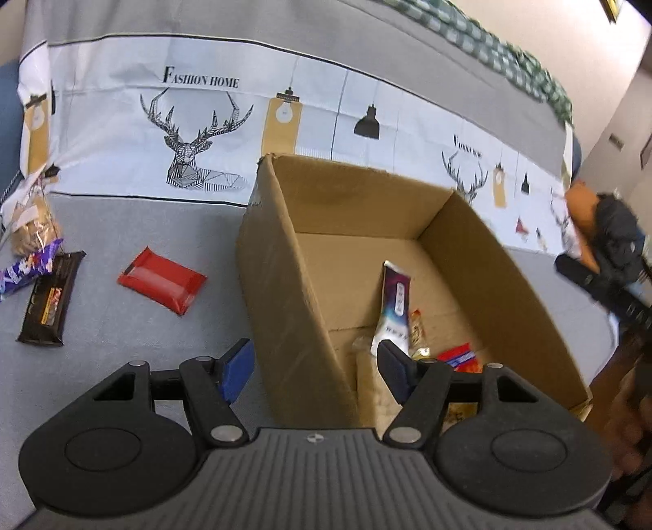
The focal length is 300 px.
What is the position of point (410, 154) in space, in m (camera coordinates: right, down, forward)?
(0.196, -0.254, 0.589)

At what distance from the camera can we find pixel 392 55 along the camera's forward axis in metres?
0.472

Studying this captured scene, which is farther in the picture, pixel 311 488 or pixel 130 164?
pixel 130 164

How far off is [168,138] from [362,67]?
0.368 meters

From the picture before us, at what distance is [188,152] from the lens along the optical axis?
0.432 meters

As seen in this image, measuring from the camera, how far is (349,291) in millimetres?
346

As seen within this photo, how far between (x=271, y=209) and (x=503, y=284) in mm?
304

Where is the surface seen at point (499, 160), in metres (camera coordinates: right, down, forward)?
(0.513, -0.321, 0.701)

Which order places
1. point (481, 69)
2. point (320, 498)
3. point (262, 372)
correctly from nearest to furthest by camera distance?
point (320, 498) → point (262, 372) → point (481, 69)

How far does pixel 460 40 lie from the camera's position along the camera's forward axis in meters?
0.490

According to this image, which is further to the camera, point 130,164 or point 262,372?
point 130,164

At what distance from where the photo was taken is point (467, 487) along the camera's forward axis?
0.133 feet

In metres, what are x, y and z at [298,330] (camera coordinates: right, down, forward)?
(-0.012, 0.035, 0.185)

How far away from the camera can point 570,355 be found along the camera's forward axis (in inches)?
9.78

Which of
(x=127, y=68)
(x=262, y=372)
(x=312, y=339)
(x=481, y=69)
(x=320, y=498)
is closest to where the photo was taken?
(x=320, y=498)

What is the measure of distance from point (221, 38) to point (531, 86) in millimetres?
888

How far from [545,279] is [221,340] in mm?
795

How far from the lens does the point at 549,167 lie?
84.7 centimetres

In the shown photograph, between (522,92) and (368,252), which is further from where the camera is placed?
(522,92)

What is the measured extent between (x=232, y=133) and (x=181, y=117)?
0.094m

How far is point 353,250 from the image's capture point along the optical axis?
0.390 metres

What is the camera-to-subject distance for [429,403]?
0.072m

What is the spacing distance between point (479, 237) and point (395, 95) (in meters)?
0.350
